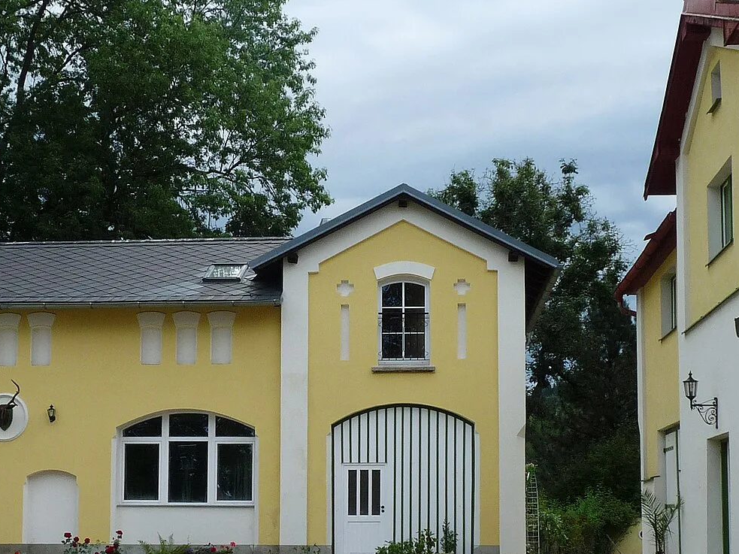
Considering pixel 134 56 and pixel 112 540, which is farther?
pixel 134 56

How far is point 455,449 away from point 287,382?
2.84 metres

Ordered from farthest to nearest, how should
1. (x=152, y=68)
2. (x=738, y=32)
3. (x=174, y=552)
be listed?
(x=152, y=68), (x=174, y=552), (x=738, y=32)

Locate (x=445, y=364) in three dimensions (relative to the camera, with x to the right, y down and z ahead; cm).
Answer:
(119, 139, 2164)

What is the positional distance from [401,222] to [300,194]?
47.7 ft

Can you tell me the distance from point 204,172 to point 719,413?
72.7 ft

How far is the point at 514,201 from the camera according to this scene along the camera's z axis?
128 feet

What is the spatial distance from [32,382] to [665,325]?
33.0 ft

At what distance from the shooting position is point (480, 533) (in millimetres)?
21228

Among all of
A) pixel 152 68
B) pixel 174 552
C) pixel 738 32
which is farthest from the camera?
pixel 152 68

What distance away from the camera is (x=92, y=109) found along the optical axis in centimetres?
3427

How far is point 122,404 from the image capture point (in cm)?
2182

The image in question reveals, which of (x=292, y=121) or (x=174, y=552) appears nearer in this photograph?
(x=174, y=552)

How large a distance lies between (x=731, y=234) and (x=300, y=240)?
324 inches

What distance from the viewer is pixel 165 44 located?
33065 mm

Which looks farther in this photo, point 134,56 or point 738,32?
point 134,56

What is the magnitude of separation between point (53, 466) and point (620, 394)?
810 inches

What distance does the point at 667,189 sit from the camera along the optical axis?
63.1 feet

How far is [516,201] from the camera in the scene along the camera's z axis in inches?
1539

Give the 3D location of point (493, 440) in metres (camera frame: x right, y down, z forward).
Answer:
(1.93, 2.57, 21.45)

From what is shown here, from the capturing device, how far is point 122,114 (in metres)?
34.1

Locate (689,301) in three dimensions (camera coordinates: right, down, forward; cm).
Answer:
(392, 31, 1715)

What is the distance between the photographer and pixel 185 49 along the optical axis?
33384mm
